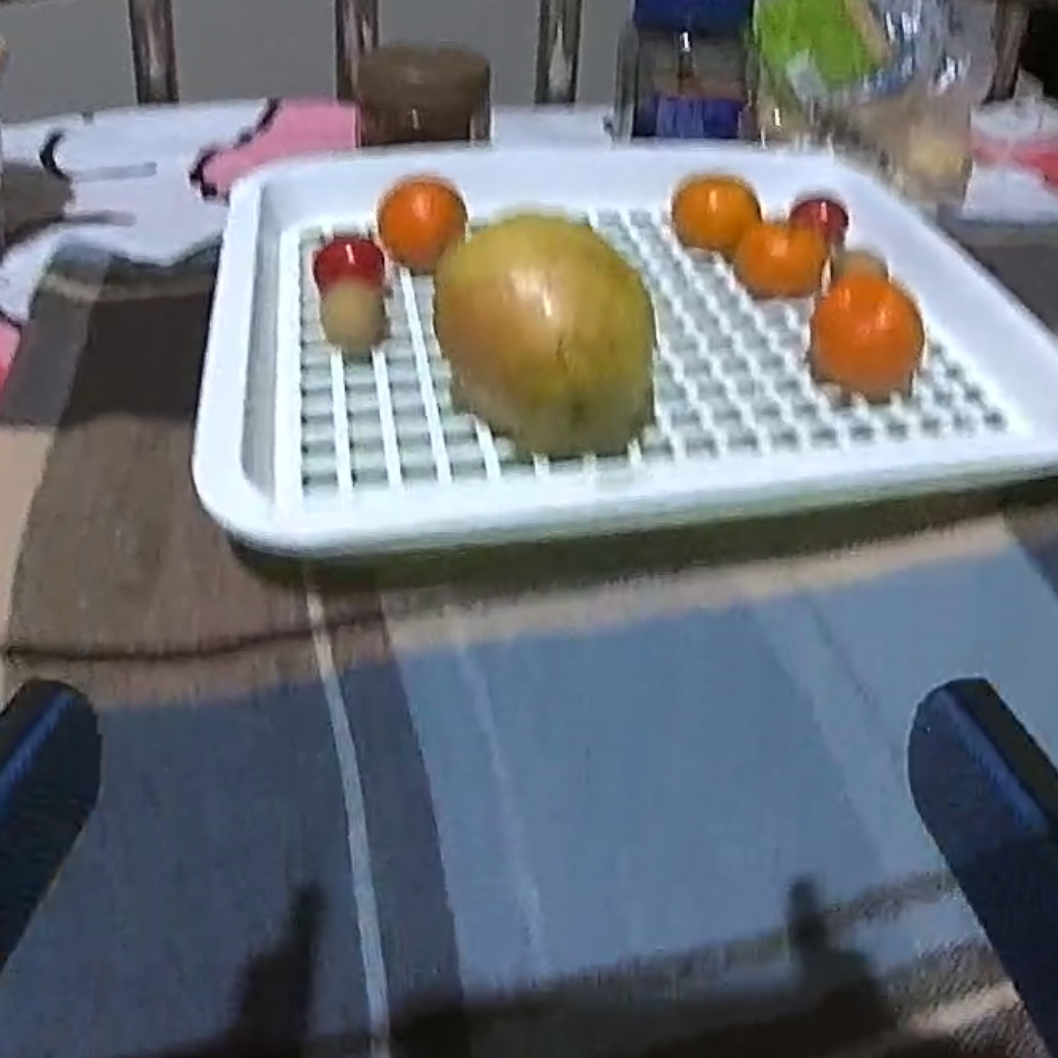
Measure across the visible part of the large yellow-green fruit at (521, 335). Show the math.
Physical span ≈ 6.8 cm
Endpoints: (434, 335), (656, 335)
Apparent span = 656 - 434 = 222 px
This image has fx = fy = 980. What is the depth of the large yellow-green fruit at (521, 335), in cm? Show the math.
Depth = focal length × physical span / apparent span = 980 × 6.8 / 222 = 30.0 cm
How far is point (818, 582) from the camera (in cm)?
29.0
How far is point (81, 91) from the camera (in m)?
1.568
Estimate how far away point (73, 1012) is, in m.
0.167
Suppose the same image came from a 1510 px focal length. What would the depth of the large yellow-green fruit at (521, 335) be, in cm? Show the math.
Depth = focal length × physical span / apparent span = 1510 × 6.8 / 222 = 46.3 cm
